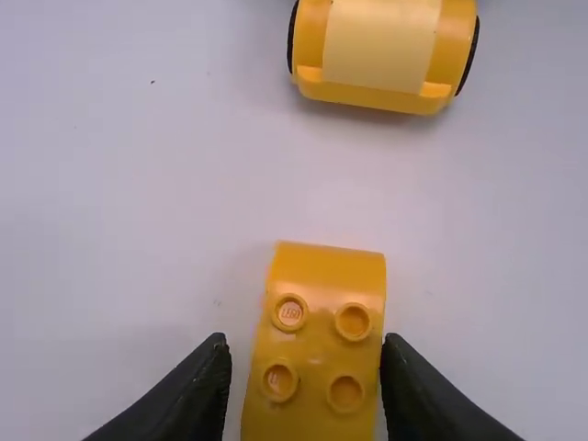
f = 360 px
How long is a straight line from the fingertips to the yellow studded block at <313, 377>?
0.009 m
